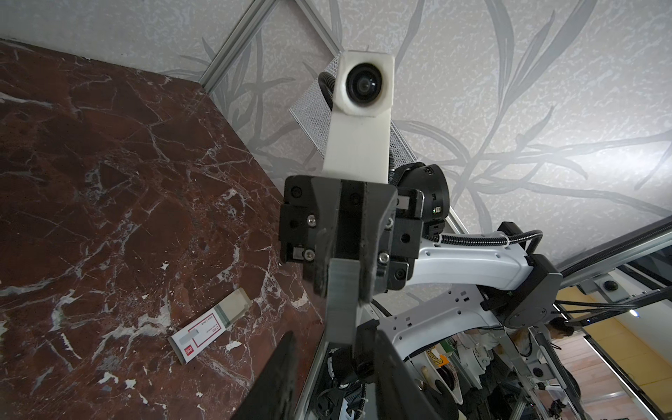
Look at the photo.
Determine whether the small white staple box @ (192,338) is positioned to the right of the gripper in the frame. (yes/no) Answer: No.
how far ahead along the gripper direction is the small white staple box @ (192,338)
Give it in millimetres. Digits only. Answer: 159
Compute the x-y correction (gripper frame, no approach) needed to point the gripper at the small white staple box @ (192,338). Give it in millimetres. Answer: 196 left; 211 down
